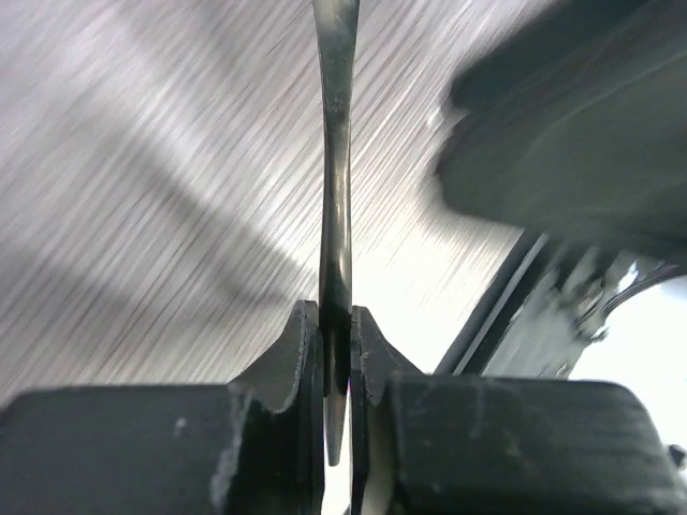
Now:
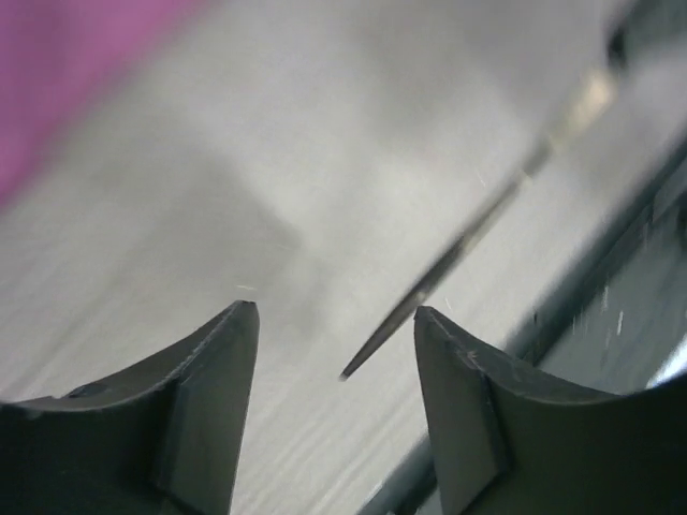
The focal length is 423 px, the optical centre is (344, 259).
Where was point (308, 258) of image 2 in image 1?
out of view
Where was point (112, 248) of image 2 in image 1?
out of view
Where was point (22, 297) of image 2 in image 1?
out of view
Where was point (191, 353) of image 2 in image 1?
on the gripper
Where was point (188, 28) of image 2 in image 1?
out of view
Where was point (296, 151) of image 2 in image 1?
out of view
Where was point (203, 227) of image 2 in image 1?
out of view
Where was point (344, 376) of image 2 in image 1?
out of view
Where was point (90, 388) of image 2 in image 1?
on the gripper
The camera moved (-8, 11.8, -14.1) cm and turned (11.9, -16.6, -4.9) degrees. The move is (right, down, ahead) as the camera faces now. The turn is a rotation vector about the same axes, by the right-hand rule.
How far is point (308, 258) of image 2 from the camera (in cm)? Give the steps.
Match in image 1: out of view, so can't triangulate
Depth by eye ≈ 26.6 cm
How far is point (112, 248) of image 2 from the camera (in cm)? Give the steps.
Match in image 1: out of view, so can't triangulate
Depth by eye ≈ 23.2 cm
